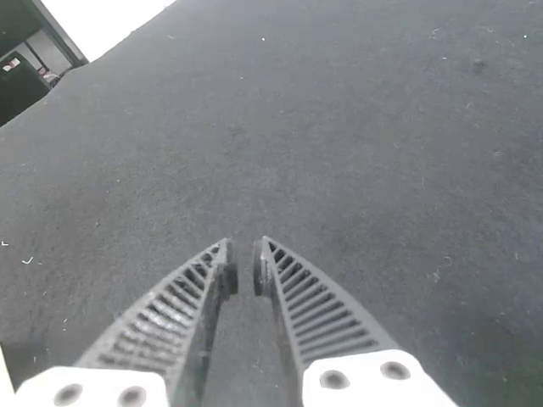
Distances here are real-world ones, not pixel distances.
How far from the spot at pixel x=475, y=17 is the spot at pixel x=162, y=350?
Approximately 0.282 m.
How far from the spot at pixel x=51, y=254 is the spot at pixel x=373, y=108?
Approximately 0.235 m.
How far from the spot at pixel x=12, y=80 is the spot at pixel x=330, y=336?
Approximately 3.028 m.
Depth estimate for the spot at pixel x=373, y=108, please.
0.243 m from the camera.
